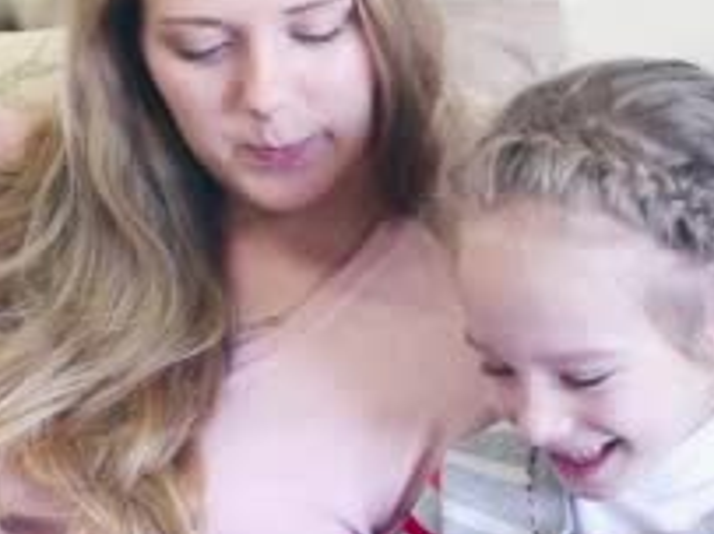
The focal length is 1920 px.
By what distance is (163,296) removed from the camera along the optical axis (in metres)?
1.21

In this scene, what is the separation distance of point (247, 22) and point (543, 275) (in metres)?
0.27

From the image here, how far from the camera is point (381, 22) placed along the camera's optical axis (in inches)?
45.4

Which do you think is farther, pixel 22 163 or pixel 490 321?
pixel 22 163

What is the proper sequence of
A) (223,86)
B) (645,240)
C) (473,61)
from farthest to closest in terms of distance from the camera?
1. (473,61)
2. (223,86)
3. (645,240)

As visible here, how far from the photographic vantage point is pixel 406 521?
1.13 m

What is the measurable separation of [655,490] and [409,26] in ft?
1.08

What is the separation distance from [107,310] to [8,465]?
116 millimetres

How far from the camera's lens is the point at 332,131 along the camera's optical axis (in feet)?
3.80

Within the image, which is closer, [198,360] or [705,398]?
[705,398]

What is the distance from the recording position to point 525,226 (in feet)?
3.19

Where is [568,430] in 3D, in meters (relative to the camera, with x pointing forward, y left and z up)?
(0.98, -0.11, -0.08)

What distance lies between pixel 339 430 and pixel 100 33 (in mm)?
295

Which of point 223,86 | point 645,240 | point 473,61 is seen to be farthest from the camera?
point 473,61

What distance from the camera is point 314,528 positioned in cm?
116

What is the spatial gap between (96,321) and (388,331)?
7.2 inches

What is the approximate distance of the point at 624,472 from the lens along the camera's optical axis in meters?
1.00

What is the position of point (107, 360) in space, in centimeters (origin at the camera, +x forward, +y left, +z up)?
(118, 15, -6)

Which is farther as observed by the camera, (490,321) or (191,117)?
(191,117)

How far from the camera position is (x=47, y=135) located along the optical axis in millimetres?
1297

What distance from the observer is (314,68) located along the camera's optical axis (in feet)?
3.74

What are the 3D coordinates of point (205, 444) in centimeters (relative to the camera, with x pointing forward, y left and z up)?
(118, 9, -11)

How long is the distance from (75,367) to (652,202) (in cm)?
40
